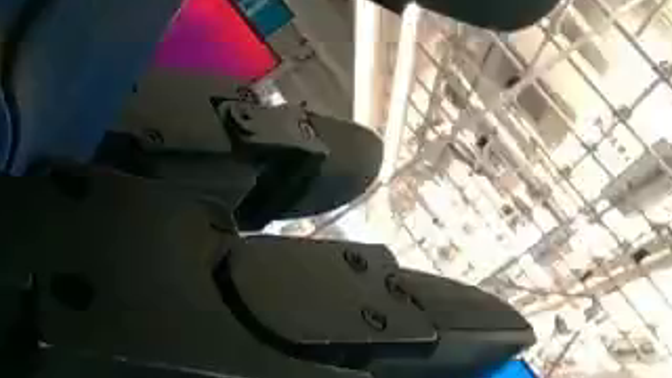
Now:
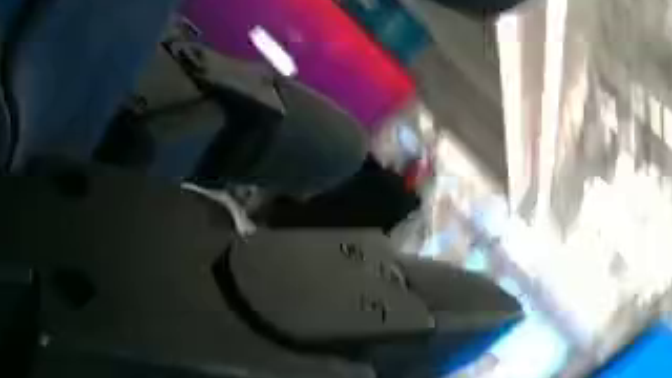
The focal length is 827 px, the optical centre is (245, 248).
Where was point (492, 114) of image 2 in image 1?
[344, 105]
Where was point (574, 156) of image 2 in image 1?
[416, 146]
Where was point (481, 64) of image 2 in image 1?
[340, 55]
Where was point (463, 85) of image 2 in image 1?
[317, 65]
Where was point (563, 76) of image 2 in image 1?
[412, 68]
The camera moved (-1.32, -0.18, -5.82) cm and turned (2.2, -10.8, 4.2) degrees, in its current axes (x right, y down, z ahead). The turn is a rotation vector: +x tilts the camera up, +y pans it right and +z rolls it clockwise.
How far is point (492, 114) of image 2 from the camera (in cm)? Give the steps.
Match in image 1: (344, 105)
Lens distortion: small
Corrected for the turn = (344, 105) rotated by (-2.2, 10.8, -4.2) degrees = (496, 120)
Disparity in y = 120 - 114 = 6 px, too small to triangulate
Estimated depth ≈ 494.7 cm
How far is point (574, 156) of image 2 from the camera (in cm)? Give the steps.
Match in image 1: (416, 146)
Lens distortion: small
Corrected for the turn = (416, 146) rotated by (-2.2, 10.8, -4.2) degrees = (579, 154)
Disparity in x = 579 - 574 = 5 px, too small to triangulate
Estimated depth ≈ 489.1 cm
